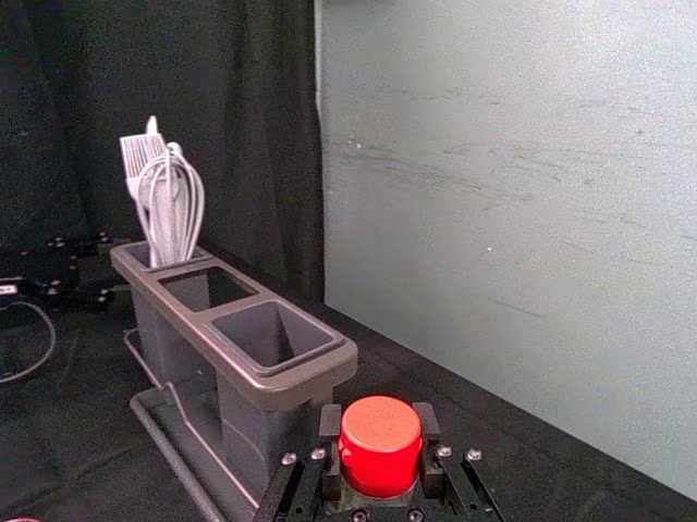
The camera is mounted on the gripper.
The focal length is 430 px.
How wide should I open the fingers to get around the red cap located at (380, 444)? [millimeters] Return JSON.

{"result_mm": 27}

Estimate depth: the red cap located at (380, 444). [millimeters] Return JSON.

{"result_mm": 133}

